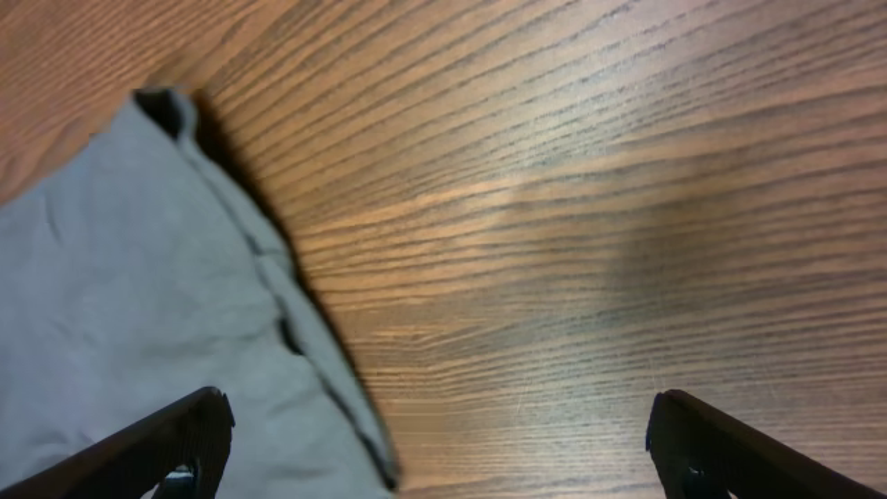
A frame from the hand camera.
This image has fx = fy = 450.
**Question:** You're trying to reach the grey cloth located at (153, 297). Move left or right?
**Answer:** Left.

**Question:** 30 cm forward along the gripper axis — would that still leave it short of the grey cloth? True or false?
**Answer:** False.

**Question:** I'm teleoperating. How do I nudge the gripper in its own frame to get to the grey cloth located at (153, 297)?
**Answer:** 20.7 cm left, 9.4 cm down, 20.3 cm forward.

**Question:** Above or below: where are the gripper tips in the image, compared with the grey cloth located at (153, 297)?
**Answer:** Below.

